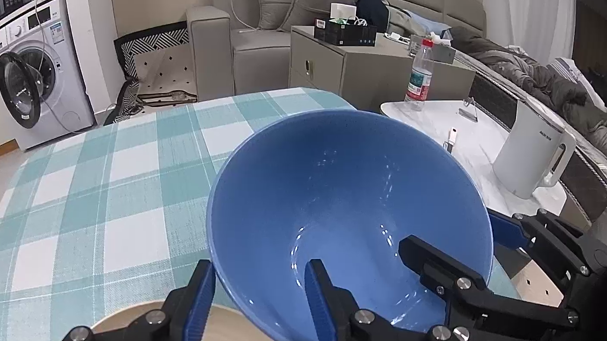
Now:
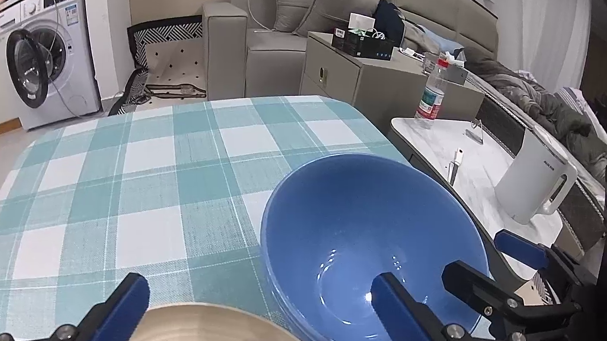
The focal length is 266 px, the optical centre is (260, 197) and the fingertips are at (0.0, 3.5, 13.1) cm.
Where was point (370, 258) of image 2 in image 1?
[352, 228]
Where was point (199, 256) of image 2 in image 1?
[181, 255]
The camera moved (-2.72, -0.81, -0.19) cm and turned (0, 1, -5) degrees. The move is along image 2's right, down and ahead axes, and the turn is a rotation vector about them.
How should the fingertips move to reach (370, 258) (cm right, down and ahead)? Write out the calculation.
In image 1: (352, 228)
Lens distortion: too large to triangulate
Depth by eye ≈ 21.7 cm
Right of the camera ≈ 9.8 cm
Down from the camera ≈ 5.4 cm
From the fingertips = (right, down, depth) − fingertips = (9.8, 5.4, 21.7) − (0.0, 3.5, 13.1) = (9.8, 1.9, 8.6) cm
Between the fingers? no
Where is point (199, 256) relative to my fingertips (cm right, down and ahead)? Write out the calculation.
In image 1: (181, 255)
Lens distortion: too large to triangulate
Depth by eye ≈ 25.3 cm
Right of the camera ≈ -6.0 cm
Down from the camera ≈ 5.9 cm
From the fingertips = (right, down, depth) − fingertips = (-6.0, 5.9, 25.3) − (0.0, 3.5, 13.1) = (-6.0, 2.4, 12.2) cm
Between the fingers? no
